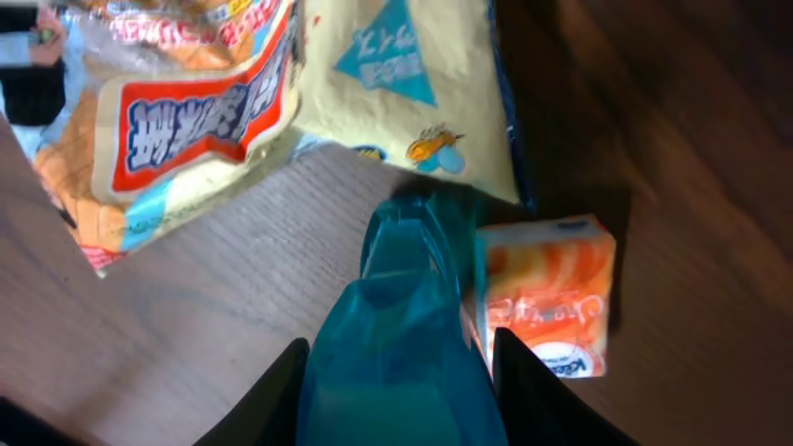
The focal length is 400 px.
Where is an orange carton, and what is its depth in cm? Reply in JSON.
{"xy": [544, 291], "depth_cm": 16.3}
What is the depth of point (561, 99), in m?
0.16
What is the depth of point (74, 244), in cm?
22.5
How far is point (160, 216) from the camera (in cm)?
13.5
